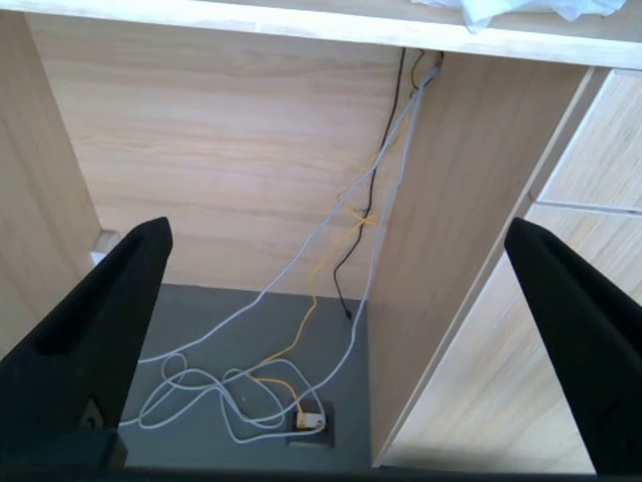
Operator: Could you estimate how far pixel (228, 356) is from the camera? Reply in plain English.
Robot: The distance between the lens and pixel (228, 356) is 1161mm.
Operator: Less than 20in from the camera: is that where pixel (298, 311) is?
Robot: Nope.
